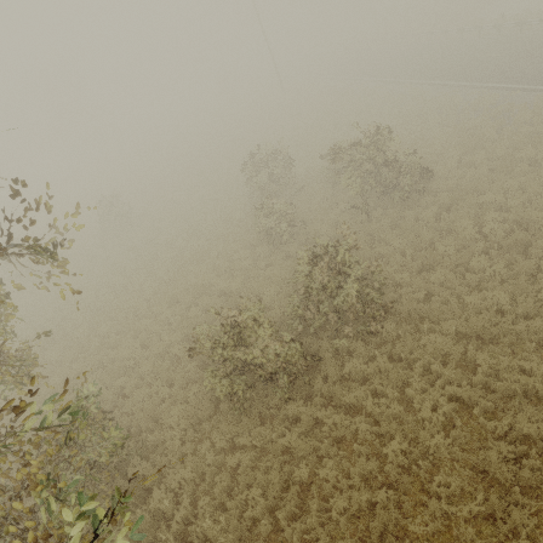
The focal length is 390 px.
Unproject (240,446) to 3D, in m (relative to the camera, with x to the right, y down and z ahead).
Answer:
(-0.87, 4.79, 10.28)

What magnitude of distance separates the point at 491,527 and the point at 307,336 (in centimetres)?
675

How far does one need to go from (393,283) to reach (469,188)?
219 inches

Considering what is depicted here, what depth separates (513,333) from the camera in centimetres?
997

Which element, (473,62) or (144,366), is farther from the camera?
(473,62)

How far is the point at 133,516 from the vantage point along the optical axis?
9.04 m

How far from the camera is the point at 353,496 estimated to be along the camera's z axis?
7.85 meters

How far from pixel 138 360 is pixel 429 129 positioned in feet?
62.6

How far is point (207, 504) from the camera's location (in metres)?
9.08

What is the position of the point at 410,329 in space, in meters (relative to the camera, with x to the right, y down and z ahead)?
(3.94, 1.68, 11.28)

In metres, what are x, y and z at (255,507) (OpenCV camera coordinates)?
(-0.39, 5.39, 8.54)

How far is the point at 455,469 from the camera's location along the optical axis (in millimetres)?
8080

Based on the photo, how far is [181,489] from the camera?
9.85m

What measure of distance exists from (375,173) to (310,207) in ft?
13.1

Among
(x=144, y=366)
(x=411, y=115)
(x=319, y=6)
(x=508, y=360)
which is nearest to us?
(x=508, y=360)

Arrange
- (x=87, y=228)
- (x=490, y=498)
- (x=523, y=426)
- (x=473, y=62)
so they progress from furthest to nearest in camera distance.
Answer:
(x=87, y=228) > (x=473, y=62) > (x=523, y=426) > (x=490, y=498)

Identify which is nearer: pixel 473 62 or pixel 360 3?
pixel 473 62

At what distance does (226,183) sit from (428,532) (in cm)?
2389

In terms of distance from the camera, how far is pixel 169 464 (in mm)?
10526

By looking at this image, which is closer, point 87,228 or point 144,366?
point 144,366
